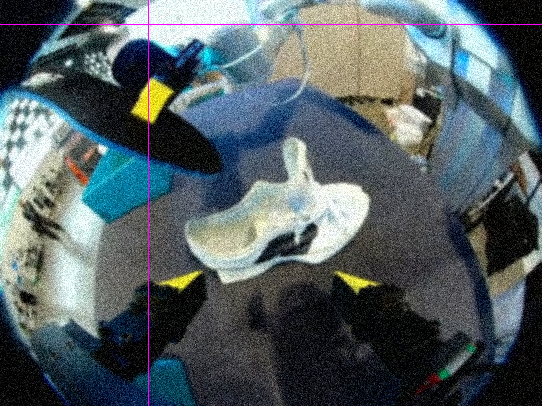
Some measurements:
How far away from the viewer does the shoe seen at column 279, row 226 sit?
0.205m, roughly.
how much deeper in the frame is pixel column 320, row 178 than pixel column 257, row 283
Pixel column 320, row 178 sits 0.101m further back.
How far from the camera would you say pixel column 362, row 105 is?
Looks like 2.056m.
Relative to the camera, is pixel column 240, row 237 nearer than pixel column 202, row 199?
Yep.
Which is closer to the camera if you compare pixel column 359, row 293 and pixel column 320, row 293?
I'd say pixel column 359, row 293.
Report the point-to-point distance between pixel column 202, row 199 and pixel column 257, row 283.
My estimate is 0.233m.
